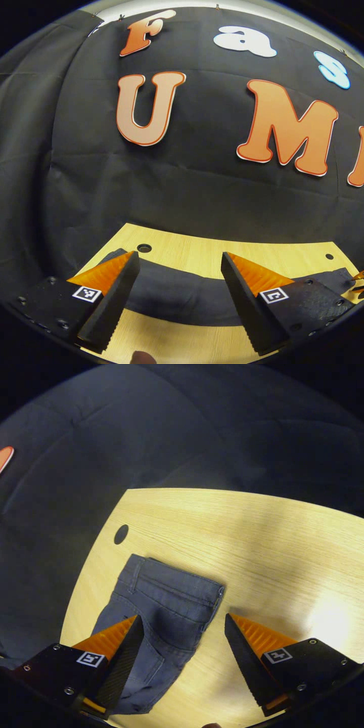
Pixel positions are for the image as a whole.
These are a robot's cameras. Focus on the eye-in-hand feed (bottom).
Given point (250, 465) and point (82, 448), the farther one from the lens is point (250, 465).
The distance from the camera to point (194, 468) is four hundred fifty-four millimetres.
Point (222, 474) is at a depth of four hundred eighty-six millimetres.
Subtracting the depth of point (226, 573) from that of point (79, 450) gives sixty-two millimetres.
The depth of point (66, 472) is two hundred fifty-six millimetres.
